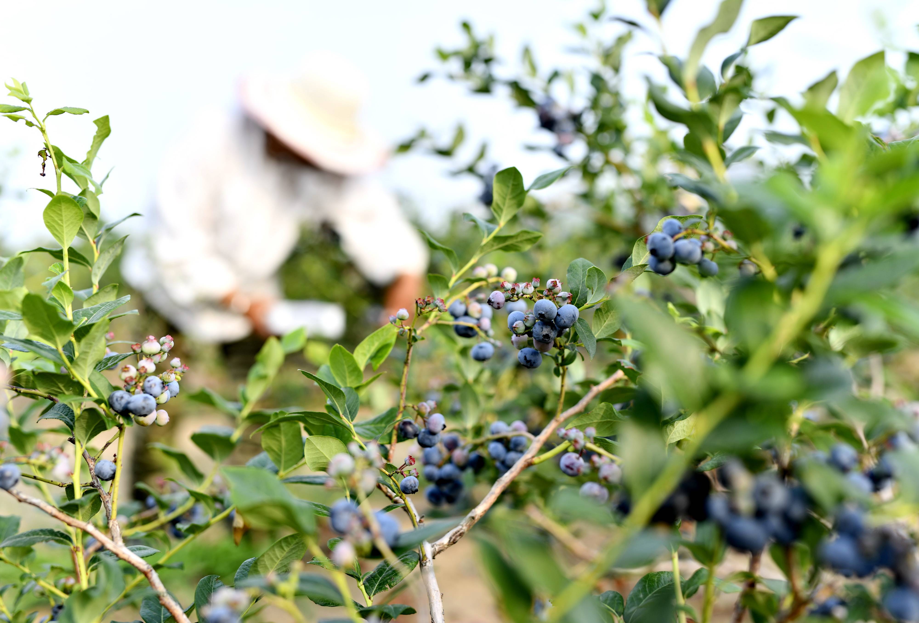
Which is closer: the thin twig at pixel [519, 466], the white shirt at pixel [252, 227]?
thin twig

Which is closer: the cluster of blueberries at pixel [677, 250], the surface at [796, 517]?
surface at [796, 517]

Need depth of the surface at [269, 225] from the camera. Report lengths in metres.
1.98

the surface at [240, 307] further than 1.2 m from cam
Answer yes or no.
Yes.

